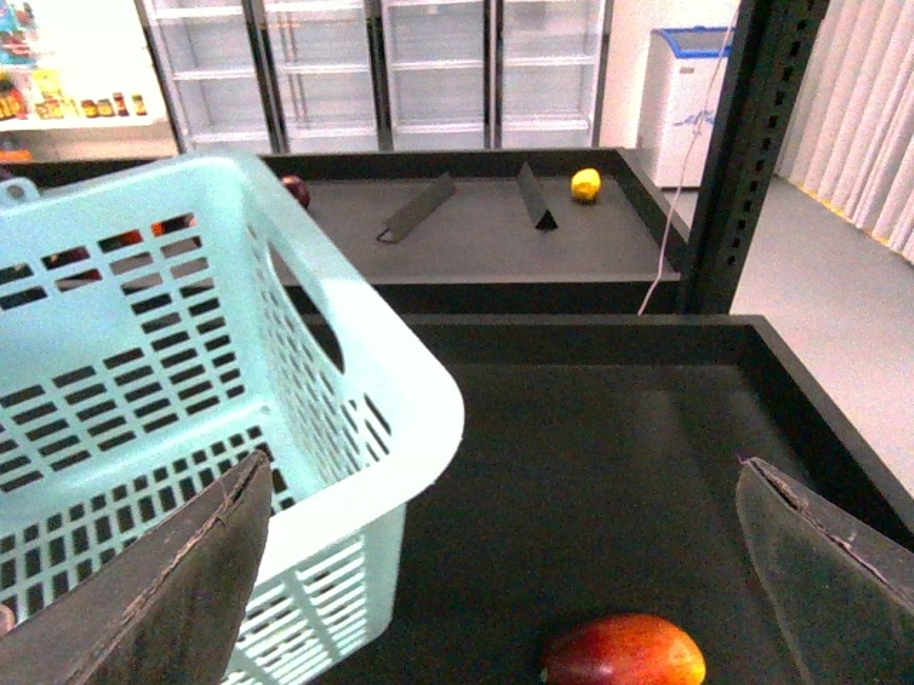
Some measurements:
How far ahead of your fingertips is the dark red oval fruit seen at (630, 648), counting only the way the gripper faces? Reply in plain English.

The along-axis distance from the fingertips to the dark red oval fruit seen at (630, 648) works out to 6.5 in.

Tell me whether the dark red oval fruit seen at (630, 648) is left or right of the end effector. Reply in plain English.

Relative to the gripper, the dark red oval fruit seen at (630, 648) is on the right.

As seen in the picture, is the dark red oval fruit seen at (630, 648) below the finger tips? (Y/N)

Y.

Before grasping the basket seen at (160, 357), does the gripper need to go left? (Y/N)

Y

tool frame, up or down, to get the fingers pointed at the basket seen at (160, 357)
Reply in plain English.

For pointing at the basket seen at (160, 357), the required vertical shift in the tool frame is down.

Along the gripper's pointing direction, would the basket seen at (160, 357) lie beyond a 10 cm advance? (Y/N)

Y

